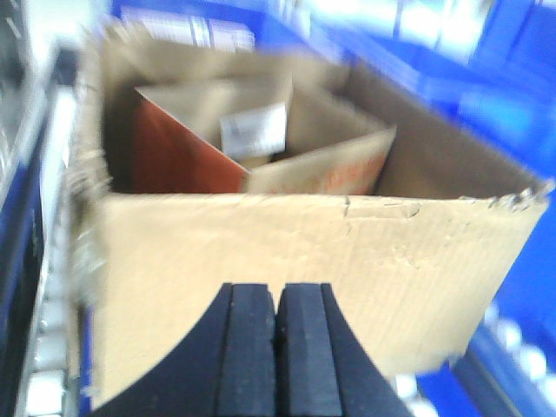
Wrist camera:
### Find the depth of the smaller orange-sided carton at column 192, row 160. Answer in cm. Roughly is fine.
36

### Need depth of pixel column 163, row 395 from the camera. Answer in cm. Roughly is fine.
7

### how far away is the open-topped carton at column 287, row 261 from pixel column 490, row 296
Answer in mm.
190

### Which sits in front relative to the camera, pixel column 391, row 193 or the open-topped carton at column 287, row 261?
open-topped carton at column 287, row 261

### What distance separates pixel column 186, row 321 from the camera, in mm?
244

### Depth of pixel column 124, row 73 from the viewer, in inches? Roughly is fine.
17

